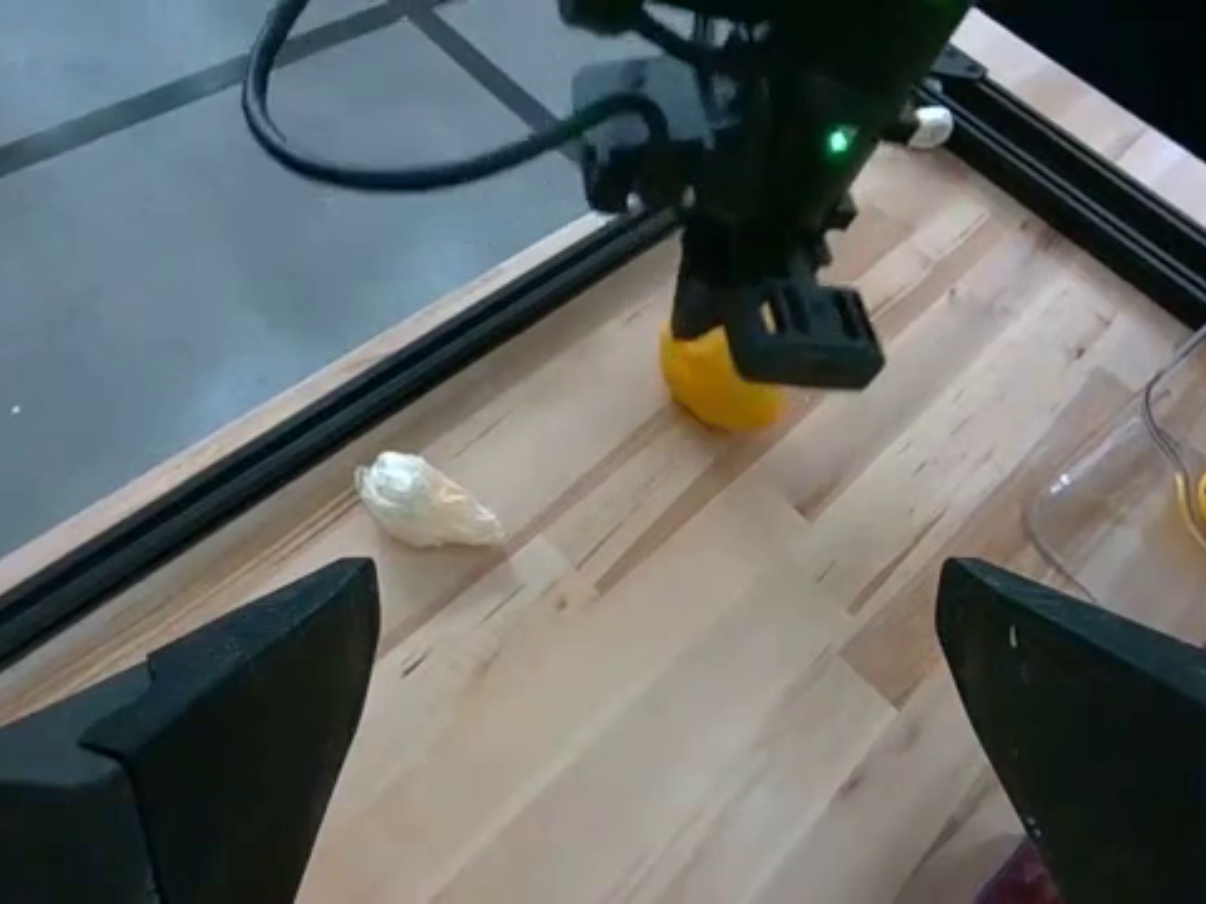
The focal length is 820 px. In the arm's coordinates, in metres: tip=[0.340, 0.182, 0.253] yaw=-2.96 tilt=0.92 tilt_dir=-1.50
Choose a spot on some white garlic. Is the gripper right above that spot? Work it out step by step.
White garlic: pixel (430, 505)
Going straight down, the gripper lands at: (528, 845)
Gap right in the image ≈ -0.053 m
Gap up in the image ≈ 0.133 m
Image right, in the arm's axes = (cos(yaw), sin(yaw)) = (cos(-2.96), sin(-2.96)) = (-0.984, -0.181)
Image up, in the arm's axes = (-sin(yaw), cos(yaw)) = (0.181, -0.984)
Move = gap right × image right + gap up × image up = -0.053 × (-0.984, -0.181) + 0.133 × (0.181, -0.984) = (0.076, -0.121) m
New position = tip + move = (0.340, 0.182) + (0.076, -0.121) = (0.416, 0.061) m
Length of the move = √(0.076² + (-0.121)²) = 0.143 m
Lined up (within 0.02 m)? 0.143 ≥ 0.02, so no
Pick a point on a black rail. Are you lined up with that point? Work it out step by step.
Black rail: pixel (423, 365)
Going straight down, the gripper lands at: (528, 845)
Gap right in the image ≈ -0.066 m
Gap up in the image ≈ 0.221 m
Image right, in the arm's axes = (cos(yaw), sin(yaw)) = (cos(-2.96), sin(-2.96)) = (-0.984, -0.181)
Image up, in the arm's axes = (-sin(yaw), cos(yaw)) = (0.181, -0.984)
Move = gap right × image right + gap up × image up = -0.066 × (-0.984, -0.181) + 0.221 × (0.181, -0.984) = (0.105, -0.206) m
New position = tip + move = (0.340, 0.182) + (0.105, -0.206) = (0.445, -0.024) m
Length of the move = √(0.105² + (-0.206)²) = 0.231 m
Lined up (within 0.02 m)? 0.231 ≥ 0.02, so no
